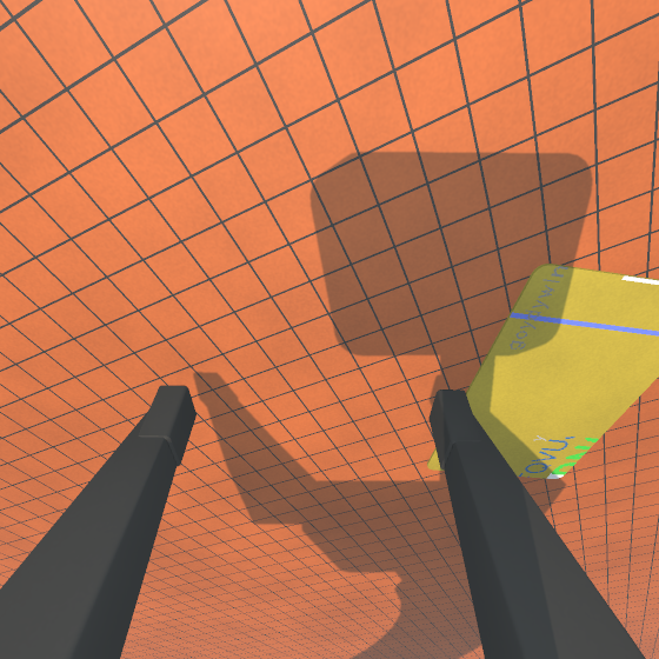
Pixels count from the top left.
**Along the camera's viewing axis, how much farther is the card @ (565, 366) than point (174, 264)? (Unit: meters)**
Around 0.022 metres

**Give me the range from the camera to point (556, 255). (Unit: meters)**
Around 0.092 metres

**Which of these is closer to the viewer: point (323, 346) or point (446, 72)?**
Point (446, 72)

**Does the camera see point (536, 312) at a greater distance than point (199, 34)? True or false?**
True

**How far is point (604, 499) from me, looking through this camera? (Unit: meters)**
Around 0.163 metres

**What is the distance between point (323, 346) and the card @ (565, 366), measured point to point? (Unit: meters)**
Around 0.070 metres

